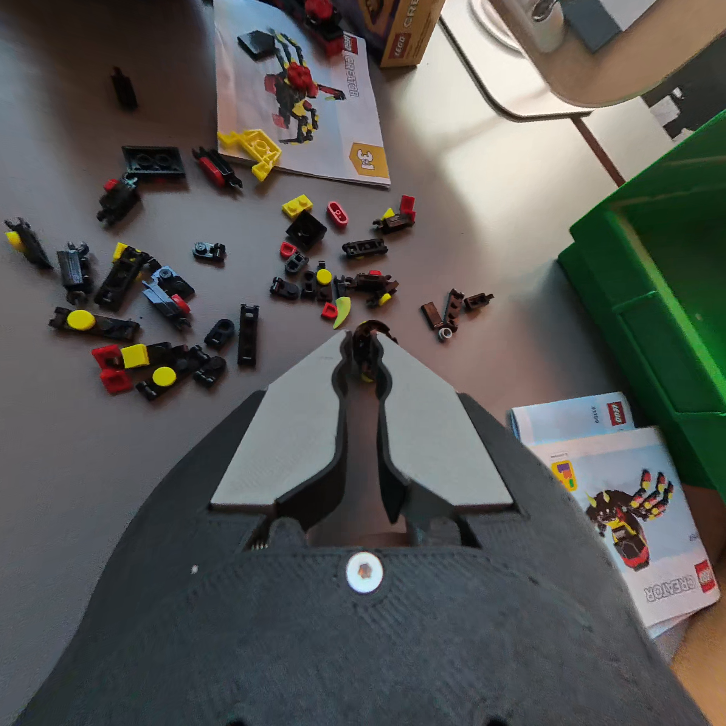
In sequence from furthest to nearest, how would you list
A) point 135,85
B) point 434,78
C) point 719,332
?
point 719,332 → point 434,78 → point 135,85

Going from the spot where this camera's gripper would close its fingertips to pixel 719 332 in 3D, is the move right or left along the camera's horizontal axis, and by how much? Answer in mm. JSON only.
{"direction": "right", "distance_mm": 331}

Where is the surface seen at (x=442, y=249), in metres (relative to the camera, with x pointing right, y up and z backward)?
(0.053, 0.076, -0.203)

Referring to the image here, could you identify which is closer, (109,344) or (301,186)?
(109,344)

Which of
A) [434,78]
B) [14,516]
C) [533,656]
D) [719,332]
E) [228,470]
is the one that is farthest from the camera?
[719,332]

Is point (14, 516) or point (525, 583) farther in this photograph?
point (14, 516)

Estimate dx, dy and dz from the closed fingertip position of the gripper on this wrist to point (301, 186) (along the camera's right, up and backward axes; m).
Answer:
(-0.036, 0.091, -0.028)

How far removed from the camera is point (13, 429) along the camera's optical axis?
0.362 ft

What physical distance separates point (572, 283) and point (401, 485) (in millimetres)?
240

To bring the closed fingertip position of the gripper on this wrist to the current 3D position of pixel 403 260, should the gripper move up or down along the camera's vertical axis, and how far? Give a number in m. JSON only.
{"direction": "up", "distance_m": 0.050}

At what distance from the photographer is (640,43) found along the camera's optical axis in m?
0.181

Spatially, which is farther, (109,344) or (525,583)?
(109,344)

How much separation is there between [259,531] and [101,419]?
102 millimetres

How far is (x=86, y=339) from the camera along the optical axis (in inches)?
4.93

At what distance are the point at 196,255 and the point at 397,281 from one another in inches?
4.26

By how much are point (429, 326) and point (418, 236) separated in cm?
6.4

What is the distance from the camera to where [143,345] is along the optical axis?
4.74 inches

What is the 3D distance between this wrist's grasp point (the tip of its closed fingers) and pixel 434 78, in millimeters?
250

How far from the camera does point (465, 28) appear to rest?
283 millimetres

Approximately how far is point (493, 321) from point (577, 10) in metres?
0.195

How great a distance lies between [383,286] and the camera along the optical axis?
0.171 metres

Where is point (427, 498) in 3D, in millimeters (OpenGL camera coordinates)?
(14, -29, -66)

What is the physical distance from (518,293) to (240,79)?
222mm

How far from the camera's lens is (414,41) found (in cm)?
22.7

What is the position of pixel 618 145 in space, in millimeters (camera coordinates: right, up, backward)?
(273, 232, -325)

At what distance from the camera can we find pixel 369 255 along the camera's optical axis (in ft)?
0.587

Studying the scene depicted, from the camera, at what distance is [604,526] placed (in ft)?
0.579
